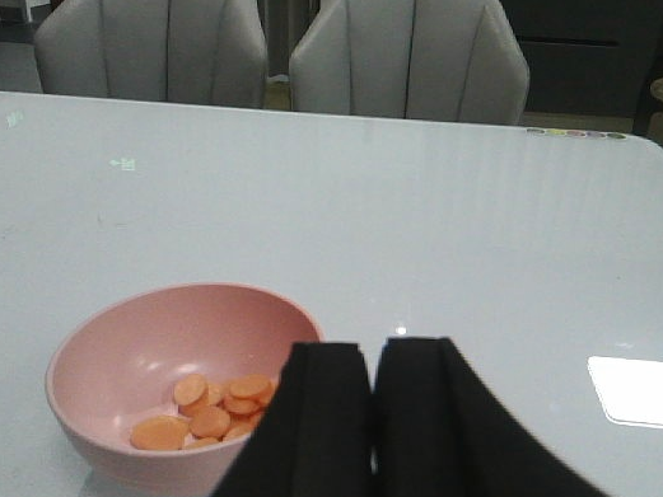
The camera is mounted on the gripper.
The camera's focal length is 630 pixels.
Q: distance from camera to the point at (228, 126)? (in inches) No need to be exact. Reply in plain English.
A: The point at (228, 126) sits 33 in from the camera.
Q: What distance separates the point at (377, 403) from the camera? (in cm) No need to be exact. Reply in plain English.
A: The depth of the point at (377, 403) is 10 cm.
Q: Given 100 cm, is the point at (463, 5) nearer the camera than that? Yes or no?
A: No.
